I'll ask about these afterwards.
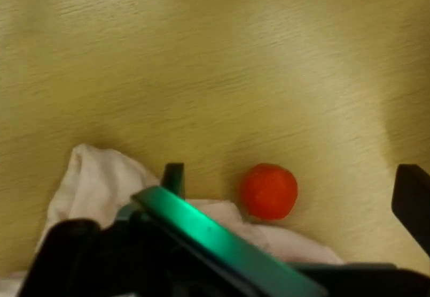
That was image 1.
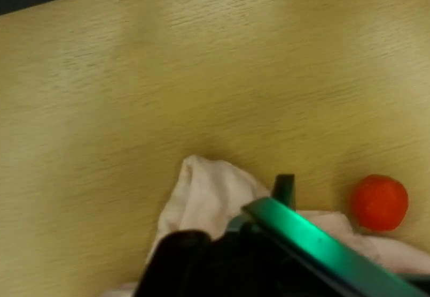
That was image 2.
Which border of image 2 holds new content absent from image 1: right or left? left
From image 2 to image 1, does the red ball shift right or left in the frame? left
